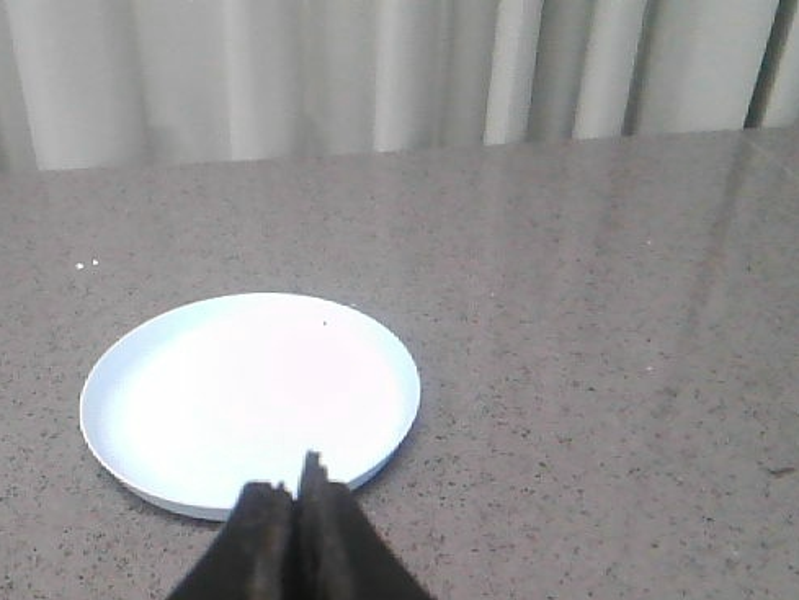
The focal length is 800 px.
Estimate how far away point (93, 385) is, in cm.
44.7
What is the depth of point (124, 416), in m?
0.446
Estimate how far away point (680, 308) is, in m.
0.512
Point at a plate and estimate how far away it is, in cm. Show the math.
Pixel: (211, 399)
Opposite edges: (87, 441), (413, 360)
Apparent span = √((413 - 87)² + (441 - 360)²) = 336 px
True span ≈ 18.1 cm
Distance = focal length × true span / apparent span = 800 × 18.1 / 336 = 43.1 cm
